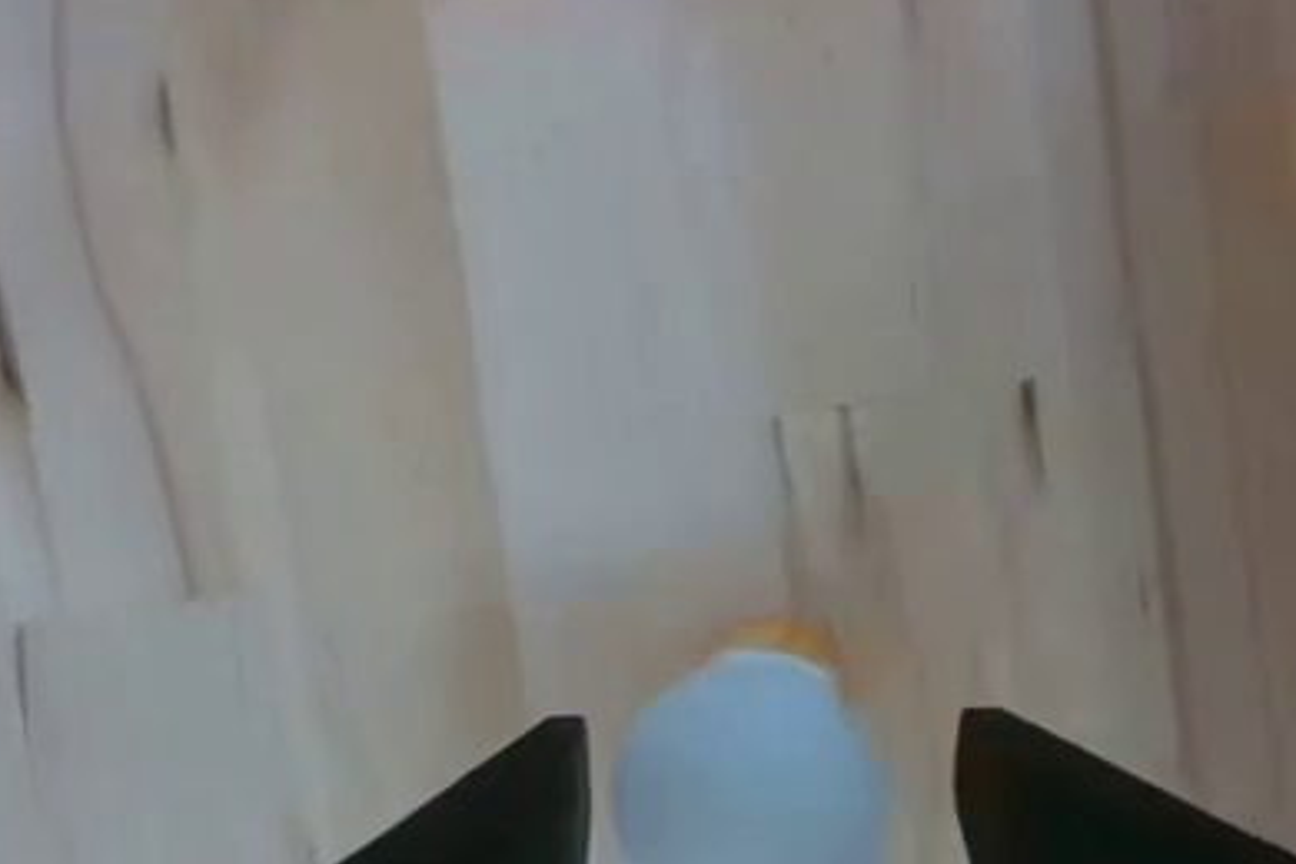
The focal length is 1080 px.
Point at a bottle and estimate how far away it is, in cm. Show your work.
Location: (749, 779)
Opposite edges: (619, 845), (863, 739)
Size in pixels = √((863 - 619)² + (845 - 739)²) = 266 px
True size ≈ 2.6 cm
Distance from the camera = focal length · true size / size in pixels = 1080 · 2.6 / 266 = 10.6 cm
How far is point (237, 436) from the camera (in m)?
0.18
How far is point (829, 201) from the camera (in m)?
0.16
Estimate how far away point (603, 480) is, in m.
0.17
